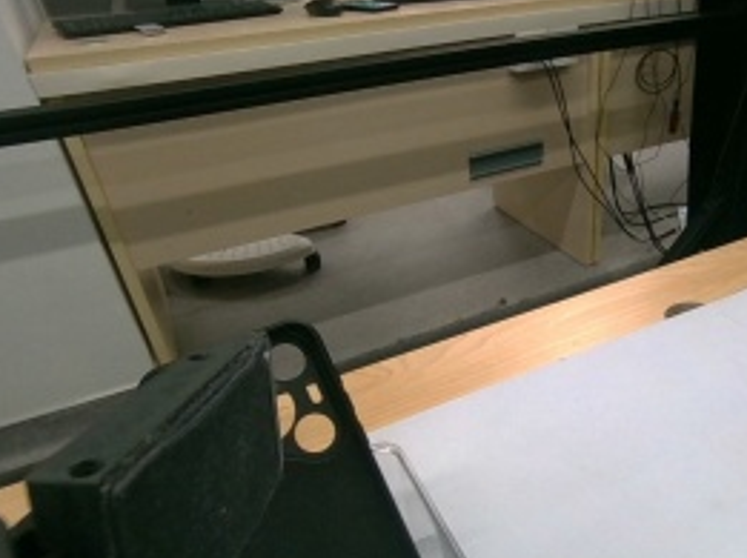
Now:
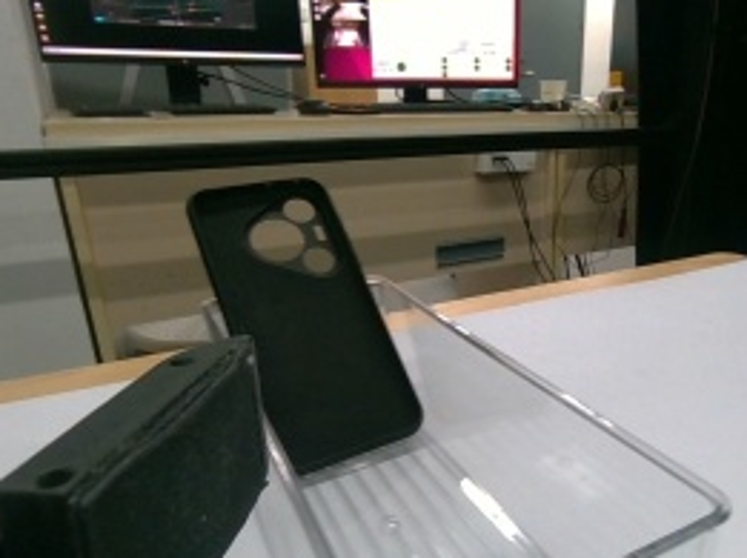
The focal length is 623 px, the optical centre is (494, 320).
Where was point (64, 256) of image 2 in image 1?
[75, 203]
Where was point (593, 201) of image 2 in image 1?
[642, 92]
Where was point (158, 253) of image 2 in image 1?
[177, 189]
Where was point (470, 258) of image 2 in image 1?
[506, 167]
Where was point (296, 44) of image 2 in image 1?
out of view
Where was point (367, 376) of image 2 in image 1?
out of view
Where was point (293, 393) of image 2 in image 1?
out of view
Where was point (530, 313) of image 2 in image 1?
[579, 373]
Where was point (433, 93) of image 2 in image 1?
out of view
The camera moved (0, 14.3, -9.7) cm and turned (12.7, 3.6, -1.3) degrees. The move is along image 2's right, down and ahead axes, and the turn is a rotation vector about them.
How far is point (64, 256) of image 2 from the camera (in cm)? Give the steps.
In image 1: (75, 203)
Lens distortion: small
With the camera's turn undone = (75, 203) rotated by (-12.7, -3.6, 1.3) degrees = (26, 330)
Disparity in y = 330 - 256 = 74 px
Pixels from centre = 330 - 320 = 10 px
Depth = (focal length * move down - pixels from centre * move ahead) / disparity = (623 * 14.3 - 10 * (-9.7)) / 74 = (8908.9 - (-97)) / 74 = 9005.9 / 74 = 121.7 cm
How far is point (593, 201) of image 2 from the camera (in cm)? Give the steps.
In image 1: (642, 92)
Lens distortion: small
With the camera's turn undone = (642, 92) rotated by (-12.7, -3.6, 1.3) degrees = (598, 244)
Disparity in y = 244 - 201 = 43 px
Pixels from centre = 244 - 320 = -76 px
Depth = (focal length * move down - pixels from centre * move ahead) / disparity = (623 * 14.3 - (-76) * (-9.7)) / 43 = (8908.9 - 737.2) / 43 = 8171.7 / 43 = 190.0 cm
